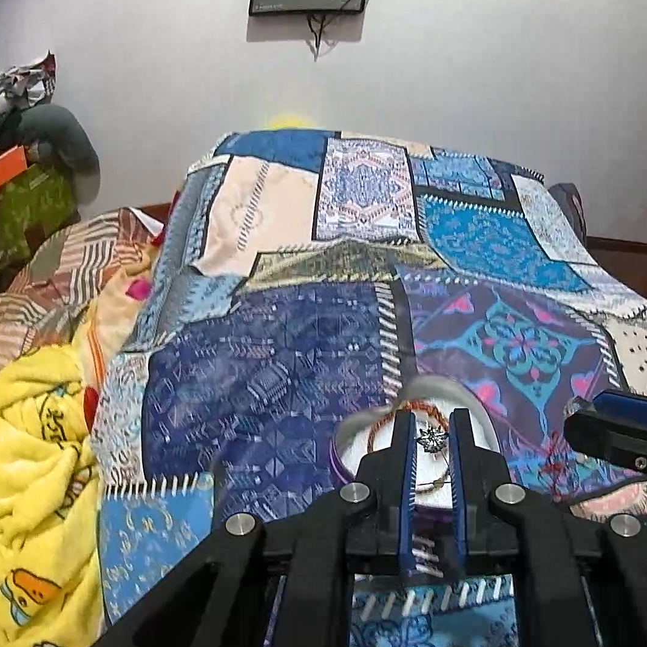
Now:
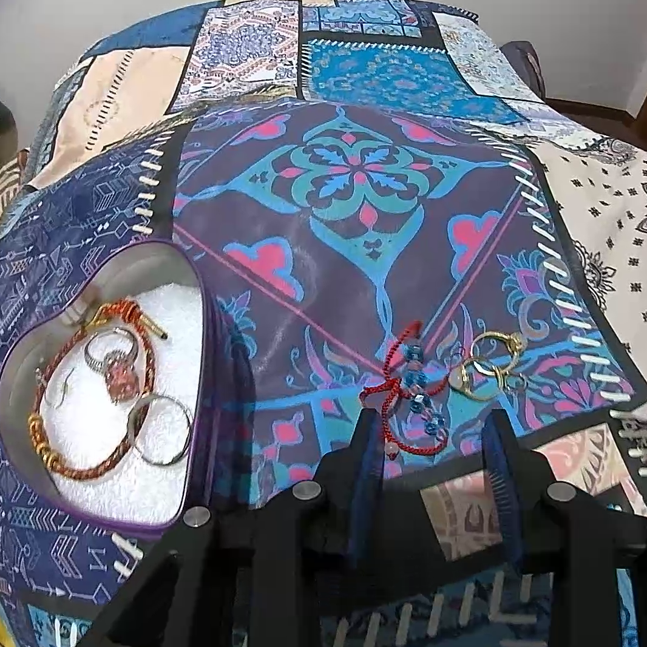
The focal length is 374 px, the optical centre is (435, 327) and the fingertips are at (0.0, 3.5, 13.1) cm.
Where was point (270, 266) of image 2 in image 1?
[488, 396]
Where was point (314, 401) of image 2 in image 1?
[518, 465]
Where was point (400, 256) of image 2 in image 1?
[550, 396]
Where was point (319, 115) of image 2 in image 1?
[486, 296]
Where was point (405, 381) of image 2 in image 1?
[558, 458]
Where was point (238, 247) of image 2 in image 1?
[469, 383]
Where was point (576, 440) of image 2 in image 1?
[634, 488]
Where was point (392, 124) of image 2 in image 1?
[527, 307]
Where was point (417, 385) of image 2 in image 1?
[563, 460]
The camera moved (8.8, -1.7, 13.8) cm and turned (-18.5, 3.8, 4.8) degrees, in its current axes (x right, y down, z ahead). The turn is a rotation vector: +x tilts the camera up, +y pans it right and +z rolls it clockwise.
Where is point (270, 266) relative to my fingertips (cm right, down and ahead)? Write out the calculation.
Match in image 1: (488, 396)
Lens distortion: too large to triangulate
Depth by eye ≈ 13.8 cm
Right of the camera ≈ -6.6 cm
Down from the camera ≈ -2.4 cm
From the fingertips = (right, down, depth) - fingertips = (-6.6, -2.4, 13.8) - (0.0, 3.5, 13.1) = (-6.6, -5.9, 0.7) cm
Between the fingers? no
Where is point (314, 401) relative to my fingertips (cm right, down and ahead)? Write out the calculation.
Match in image 1: (518, 465)
Lens distortion: too large to triangulate
Depth by eye ≈ 12.4 cm
Right of the camera ≈ -4.2 cm
Down from the camera ≈ 2.6 cm
From the fingertips = (right, down, depth) - fingertips = (-4.2, 2.6, 12.4) - (0.0, 3.5, 13.1) = (-4.2, -0.9, -0.7) cm
Between the fingers? maybe
